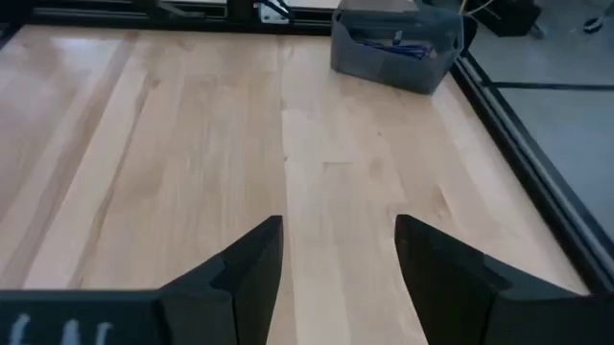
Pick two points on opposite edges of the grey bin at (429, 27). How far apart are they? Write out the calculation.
Actual size: about 17.6 cm
Edge pixels: (332, 39), (458, 53)
Size in pixels = sqrt((458 - 332)^2 + (53 - 39)^2) = 127 px
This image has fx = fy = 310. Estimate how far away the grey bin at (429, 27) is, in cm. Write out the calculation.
Depth = focal length * actual size / size in pixels = 310 * 17.6 / 127 = 43.0 cm
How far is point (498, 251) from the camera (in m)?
0.32
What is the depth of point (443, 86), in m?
0.50
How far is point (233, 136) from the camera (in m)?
0.39
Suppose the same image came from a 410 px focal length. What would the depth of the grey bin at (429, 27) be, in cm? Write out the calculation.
Depth = focal length * actual size / size in pixels = 410 * 17.6 / 127 = 56.8 cm
